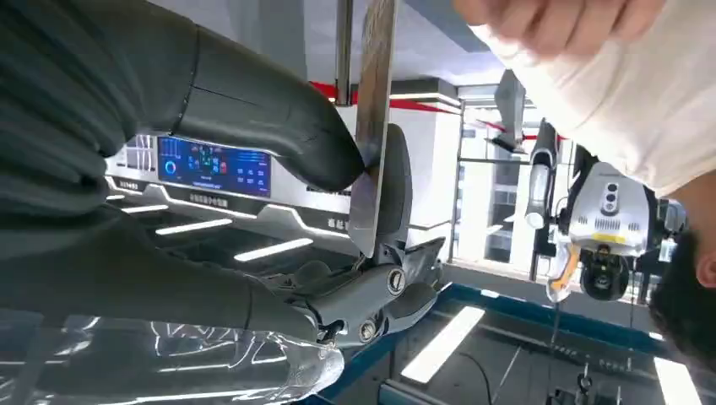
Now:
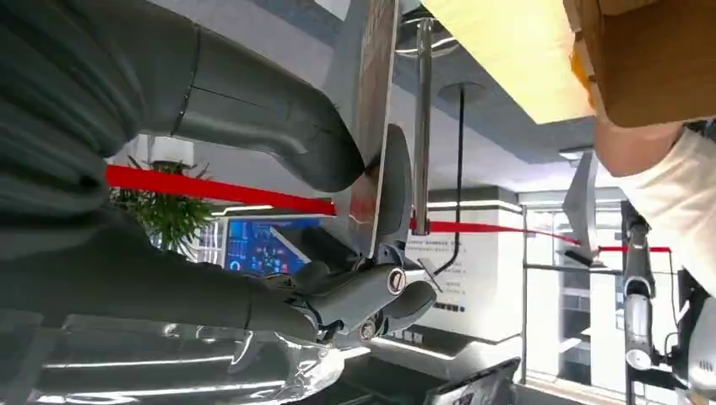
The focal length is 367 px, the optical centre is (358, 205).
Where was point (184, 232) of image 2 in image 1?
hidden
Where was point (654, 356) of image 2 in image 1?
[546, 217]
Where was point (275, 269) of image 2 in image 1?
[214, 169]
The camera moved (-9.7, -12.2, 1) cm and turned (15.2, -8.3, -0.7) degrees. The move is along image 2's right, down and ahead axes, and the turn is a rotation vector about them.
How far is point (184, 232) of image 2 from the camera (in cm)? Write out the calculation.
In image 1: hidden, so can't triangulate
Depth ≈ 264.0 cm
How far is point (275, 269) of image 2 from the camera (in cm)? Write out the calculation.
In image 1: (214, 169)
Lens distortion: small
With the camera's turn undone = (214, 169) rotated by (-15.2, 8.3, 0.7) degrees = (272, 265)
Parallax in y = 265 - 269 = -4 px, too small to triangulate
Depth ≈ 778.4 cm
